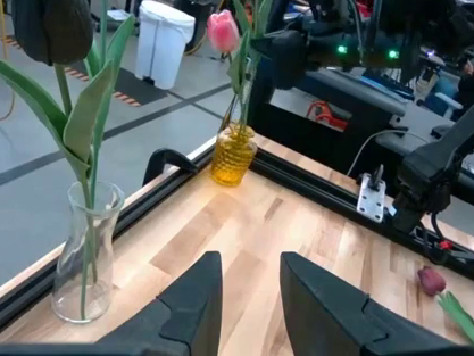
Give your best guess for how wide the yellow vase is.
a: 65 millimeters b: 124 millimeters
a
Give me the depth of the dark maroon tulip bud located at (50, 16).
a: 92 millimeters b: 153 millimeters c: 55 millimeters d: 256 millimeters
b
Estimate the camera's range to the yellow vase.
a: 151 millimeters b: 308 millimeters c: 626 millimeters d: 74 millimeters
c
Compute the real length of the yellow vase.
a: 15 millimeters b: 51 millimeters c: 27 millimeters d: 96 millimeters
d
